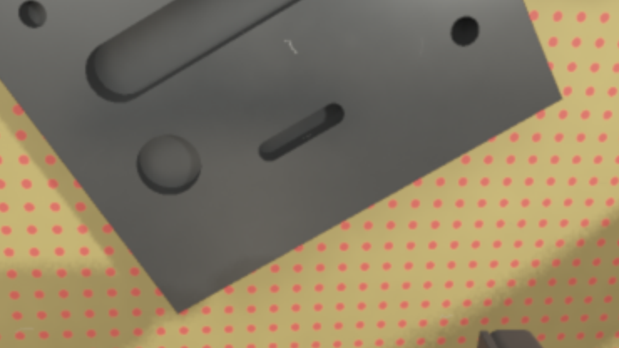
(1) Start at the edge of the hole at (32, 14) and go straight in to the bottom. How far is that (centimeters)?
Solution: About 1.0 cm
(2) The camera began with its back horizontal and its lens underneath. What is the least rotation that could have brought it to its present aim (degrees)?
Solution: About 21°
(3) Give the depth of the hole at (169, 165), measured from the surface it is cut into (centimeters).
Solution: About 0.8 cm
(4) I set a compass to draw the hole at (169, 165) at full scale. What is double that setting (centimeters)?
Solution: About 2.2 cm
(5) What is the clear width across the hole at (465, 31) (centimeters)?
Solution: About 1.0 cm
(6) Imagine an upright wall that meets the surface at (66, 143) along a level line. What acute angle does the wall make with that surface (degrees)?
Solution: About 90°
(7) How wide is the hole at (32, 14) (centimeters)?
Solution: About 0.8 cm
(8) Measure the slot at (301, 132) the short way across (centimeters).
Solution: About 0.8 cm
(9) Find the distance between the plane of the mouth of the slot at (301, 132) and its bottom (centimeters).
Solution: About 1.0 cm
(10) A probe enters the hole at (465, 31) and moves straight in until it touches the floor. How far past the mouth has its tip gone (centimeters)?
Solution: About 1.4 cm
